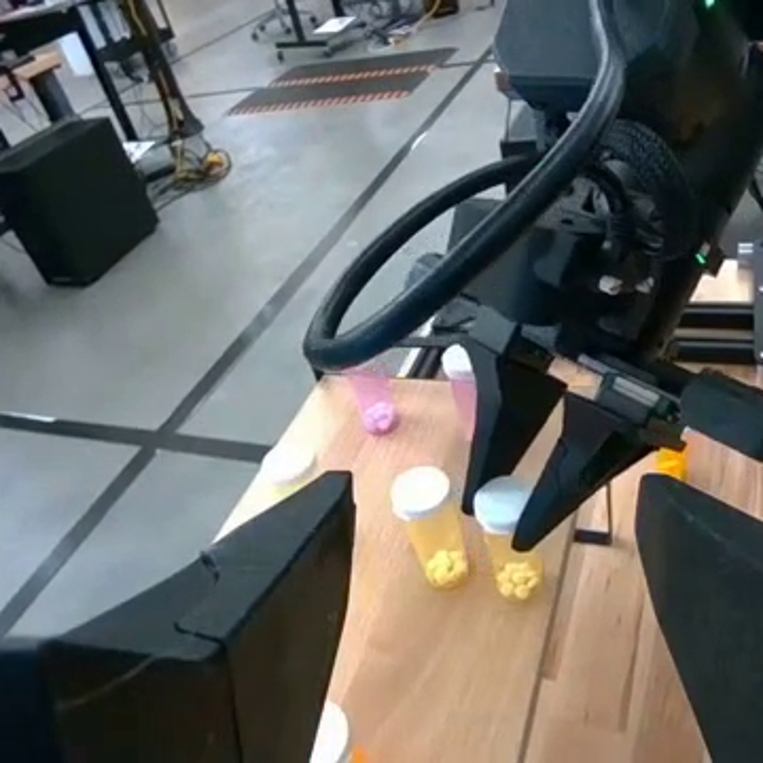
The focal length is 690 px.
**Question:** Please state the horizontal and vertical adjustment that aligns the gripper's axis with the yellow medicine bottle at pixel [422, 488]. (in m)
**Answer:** left: 0.022 m / down: 0.090 m

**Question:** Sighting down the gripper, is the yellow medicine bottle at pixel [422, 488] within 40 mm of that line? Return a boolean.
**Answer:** false

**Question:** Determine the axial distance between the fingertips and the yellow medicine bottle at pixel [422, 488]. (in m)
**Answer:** 0.174 m

